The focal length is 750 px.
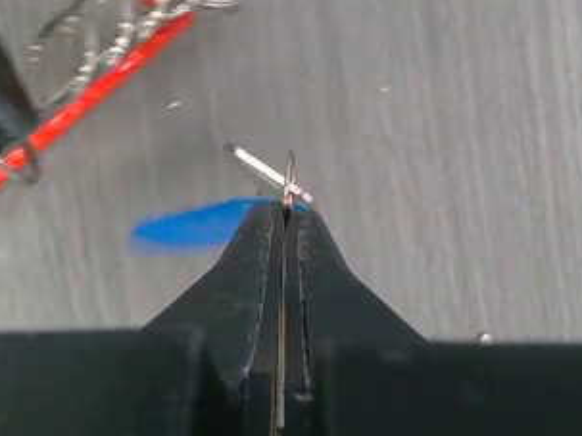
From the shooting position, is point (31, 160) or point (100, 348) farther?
point (31, 160)

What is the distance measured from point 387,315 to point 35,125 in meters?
0.099

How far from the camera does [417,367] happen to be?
0.034 metres

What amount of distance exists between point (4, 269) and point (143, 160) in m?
0.059

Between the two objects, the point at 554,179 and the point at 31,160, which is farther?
the point at 554,179

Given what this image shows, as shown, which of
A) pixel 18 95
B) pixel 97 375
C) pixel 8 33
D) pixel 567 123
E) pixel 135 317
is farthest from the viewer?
pixel 567 123

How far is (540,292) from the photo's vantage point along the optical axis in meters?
0.306

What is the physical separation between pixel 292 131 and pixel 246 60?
0.031 metres

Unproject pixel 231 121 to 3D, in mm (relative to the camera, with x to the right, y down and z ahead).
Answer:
(-21, -35, 267)

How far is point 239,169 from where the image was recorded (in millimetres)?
271

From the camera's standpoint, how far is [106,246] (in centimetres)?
26.5

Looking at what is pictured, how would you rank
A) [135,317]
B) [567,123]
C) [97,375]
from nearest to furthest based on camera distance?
[97,375], [135,317], [567,123]

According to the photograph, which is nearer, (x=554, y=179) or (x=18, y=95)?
(x=18, y=95)

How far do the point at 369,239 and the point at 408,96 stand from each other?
55mm

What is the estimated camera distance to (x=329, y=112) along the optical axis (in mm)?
274

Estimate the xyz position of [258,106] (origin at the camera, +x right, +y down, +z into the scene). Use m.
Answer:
(-0.012, -0.040, 0.268)

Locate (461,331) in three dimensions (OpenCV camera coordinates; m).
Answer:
(0.067, 0.044, 0.300)

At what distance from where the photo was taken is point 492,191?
29.4cm

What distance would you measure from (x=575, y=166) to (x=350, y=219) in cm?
9.6

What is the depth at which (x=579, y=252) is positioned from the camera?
0.307 m

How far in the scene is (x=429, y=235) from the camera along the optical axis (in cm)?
29.1

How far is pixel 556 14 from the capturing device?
0.946 ft
